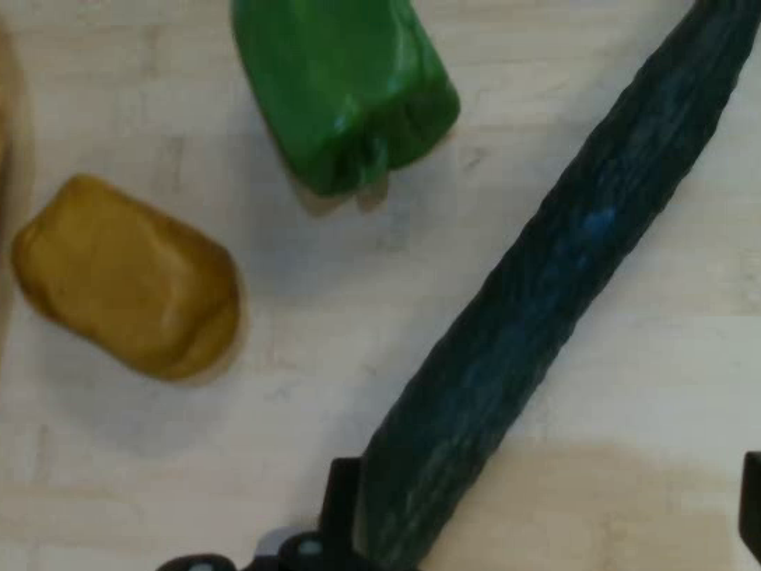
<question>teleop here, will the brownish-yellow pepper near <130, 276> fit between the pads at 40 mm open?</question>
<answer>No</answer>
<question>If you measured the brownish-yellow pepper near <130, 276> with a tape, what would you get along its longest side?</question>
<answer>Best guess, 88 mm.</answer>
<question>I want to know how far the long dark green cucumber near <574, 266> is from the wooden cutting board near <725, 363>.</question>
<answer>Estimated: 75 mm.</answer>
